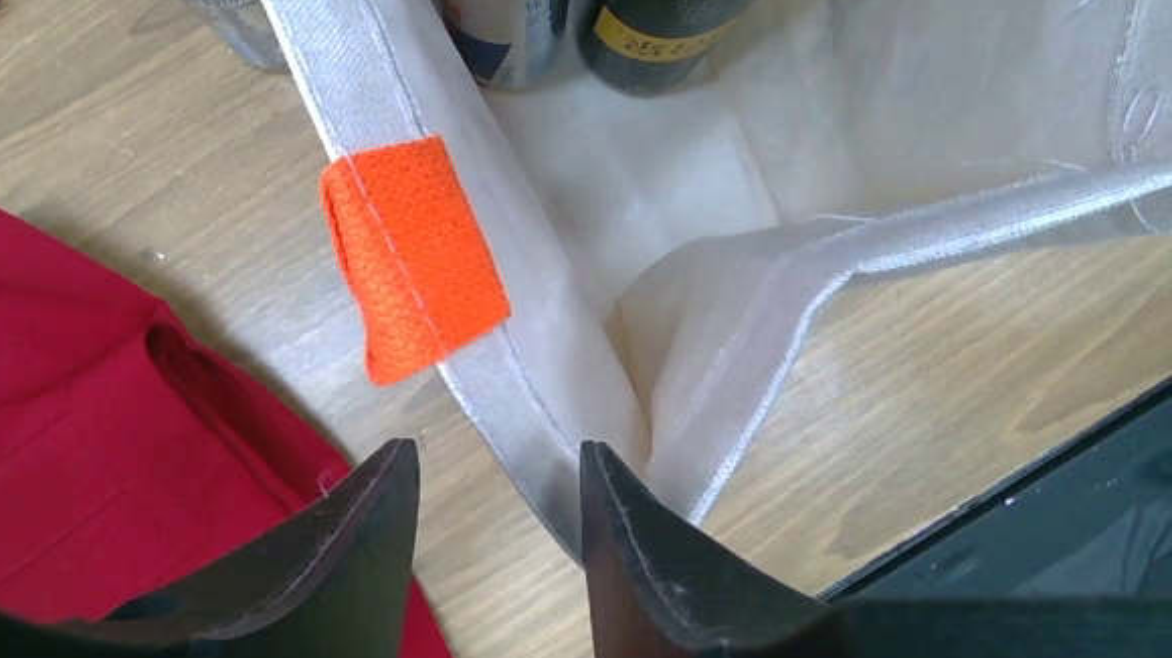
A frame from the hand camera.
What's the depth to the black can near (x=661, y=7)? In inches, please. 10.4 inches.
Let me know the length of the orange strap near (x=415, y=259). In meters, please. 0.037 meters.
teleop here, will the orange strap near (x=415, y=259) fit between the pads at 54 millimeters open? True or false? True.
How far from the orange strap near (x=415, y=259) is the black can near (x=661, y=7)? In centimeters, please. 17.8 centimeters.
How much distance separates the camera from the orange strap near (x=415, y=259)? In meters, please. 0.133 meters.
